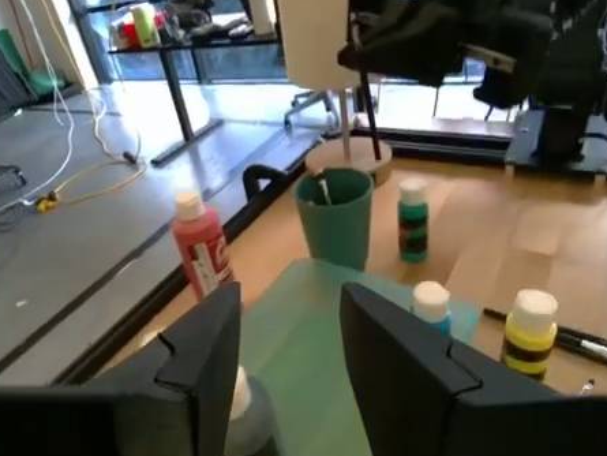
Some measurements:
Let me know the depth of the yellow-and-black striped paint bottle @ (531, 324).
approx. 32.7 centimetres
Let me know the depth of the green cup @ (336, 221).
approx. 45.5 centimetres
Am I to the right of the green cup @ (336, 221), meaning I should slide left?
no
By how much, and which way, is the yellow-and-black striped paint bottle @ (531, 324) off to the side of the gripper?
20.1 centimetres to the right
